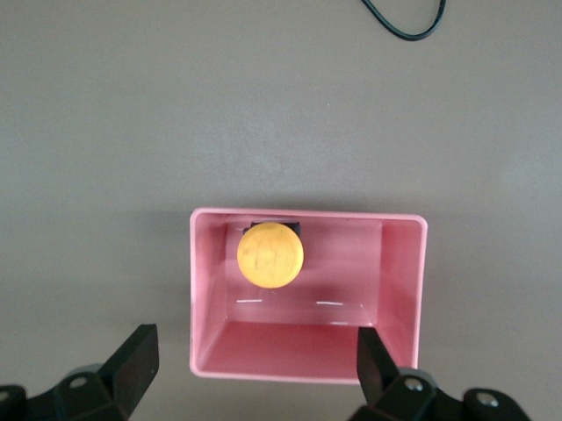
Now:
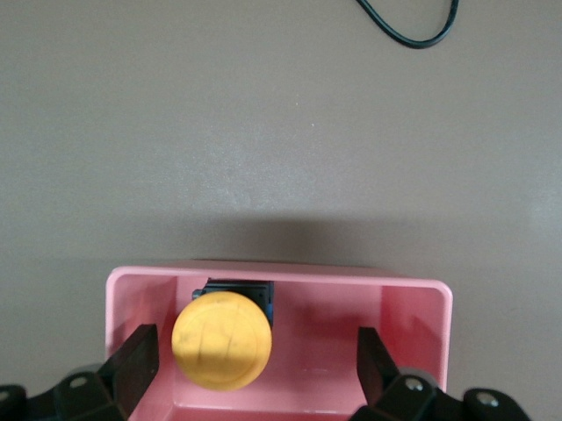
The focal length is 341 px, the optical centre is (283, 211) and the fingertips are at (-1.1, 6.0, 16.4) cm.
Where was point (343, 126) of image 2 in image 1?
[352, 105]
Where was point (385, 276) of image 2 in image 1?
[382, 213]
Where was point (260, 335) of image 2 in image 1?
[296, 250]
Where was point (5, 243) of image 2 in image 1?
[97, 200]
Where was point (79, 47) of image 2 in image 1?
[145, 47]
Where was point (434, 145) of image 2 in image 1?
[424, 119]
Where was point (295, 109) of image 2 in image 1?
[314, 92]
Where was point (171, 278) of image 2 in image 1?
[225, 222]
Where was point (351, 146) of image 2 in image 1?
[358, 120]
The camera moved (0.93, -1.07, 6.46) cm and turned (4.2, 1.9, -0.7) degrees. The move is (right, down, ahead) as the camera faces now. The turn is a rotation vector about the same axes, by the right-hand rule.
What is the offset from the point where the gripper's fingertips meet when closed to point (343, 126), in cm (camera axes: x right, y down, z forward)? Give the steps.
In image 1: (352, 105)
Lens distortion: small
With the camera's turn undone = (352, 105) rotated by (-4.2, -1.9, 0.7) degrees = (340, 133)
Parallax in y = 133 − 126 = 7 px, too small to triangulate
Estimated depth ≈ 21.0 cm
Right of the camera = (x − centre x) × depth ÷ focal length = (343 − 283) × 21.0 ÷ 341 = 3.7 cm
Down from the camera = (y − centre y) × depth ÷ focal length = (126 − 211) × 21.0 ÷ 341 = -5.2 cm
From the fingertips = (right, down, depth) − fingertips = (3.7, -5.2, 21.0) − (-1.1, 6.0, 16.4) = (4.8, -11.2, 4.6) cm
Is that point where the fingertips would close? no
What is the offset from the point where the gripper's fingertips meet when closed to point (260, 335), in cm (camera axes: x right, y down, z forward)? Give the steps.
In image 1: (296, 250)
Lens distortion: small
With the camera's turn undone = (296, 250) rotated by (-4.2, -1.9, 0.7) degrees = (284, 276)
Parallax in y = 276 − 335 = -59 px
Pixels from centre = 276 − 211 = 65 px
Depth = (focal length × move down − pixels from centre × move ahead) ÷ parallax = (341 × (-1.07) − 65 × 6.46) ÷ (-59) = (-364.87 − 419.9) ÷ (-59) = -784.77 ÷ (-59) = 13.3 cm
Right of the camera = (x − centre x) × depth ÷ focal length = (260 − 283) × 13.3 ÷ 341 = -0.9 cm
Down from the camera = (y − centre y) × depth ÷ focal length = (335 − 211) × 13.3 ÷ 341 = 4.8 cm
From the fingertips = (right, down, depth) − fingertips = (-0.9, 4.8, 13.3) − (-1.1, 6.0, 16.4) = (0.2, -1.2, -3.1) cm
Is that point where the fingertips would close? maybe
